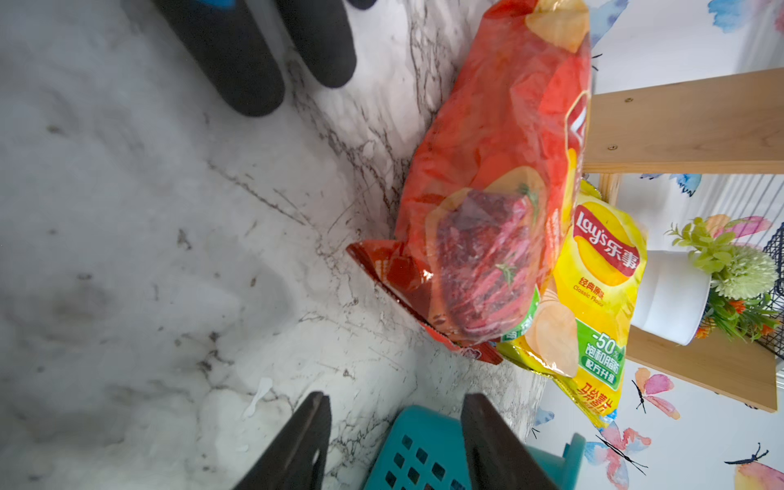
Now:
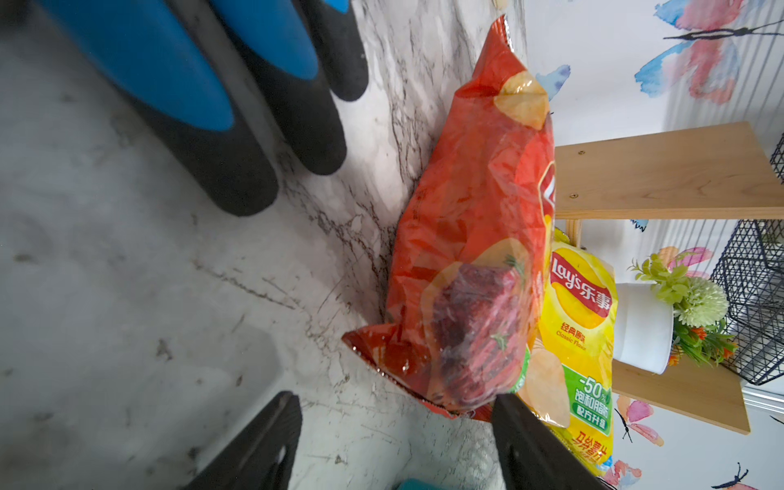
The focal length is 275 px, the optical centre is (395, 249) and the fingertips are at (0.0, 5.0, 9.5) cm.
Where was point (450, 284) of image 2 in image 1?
[457, 207]
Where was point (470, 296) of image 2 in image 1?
[476, 220]
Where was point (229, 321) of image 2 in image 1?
[242, 224]
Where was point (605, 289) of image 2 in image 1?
[633, 248]
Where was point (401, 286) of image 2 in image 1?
[408, 208]
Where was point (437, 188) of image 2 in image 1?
[454, 117]
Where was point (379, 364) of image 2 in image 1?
[381, 277]
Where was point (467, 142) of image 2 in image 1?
[490, 67]
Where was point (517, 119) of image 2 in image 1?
[549, 40]
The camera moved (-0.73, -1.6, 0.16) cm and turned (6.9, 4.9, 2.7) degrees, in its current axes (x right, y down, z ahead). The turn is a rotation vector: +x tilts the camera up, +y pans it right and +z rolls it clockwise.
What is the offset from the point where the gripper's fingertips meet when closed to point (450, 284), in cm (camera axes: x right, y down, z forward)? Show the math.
Same point in image 1: (457, 207)
Lens distortion: small, but non-square pixels can throw off triangulation
Depth by eye ≈ 10.9 cm
Right of the camera = (x − centre x) × depth / focal length = (450 − 395) × 10.9 / 275 = 2.2 cm
Down from the camera = (y − centre y) × depth / focal length = (284 − 249) × 10.9 / 275 = 1.4 cm
From the fingertips = (right, down, depth) − fingertips = (2.2, 1.4, 10.9) − (0.0, 5.0, 9.5) = (2.2, -3.6, 1.4) cm
Would closing now pinch that exact spot? no
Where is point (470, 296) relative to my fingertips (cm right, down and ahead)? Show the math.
Same point in image 1: (476, 220)
Lens distortion: small, but non-square pixels can throw off triangulation
Depth by eye ≈ 10.7 cm
Right of the camera = (x − centre x) × depth / focal length = (470 − 395) × 10.7 / 275 = 2.9 cm
Down from the camera = (y − centre y) × depth / focal length = (296 − 249) × 10.7 / 275 = 1.8 cm
From the fingertips = (right, down, depth) − fingertips = (2.9, 1.8, 10.7) − (0.0, 5.0, 9.5) = (2.9, -3.2, 1.2) cm
Would closing now pinch that exact spot? no
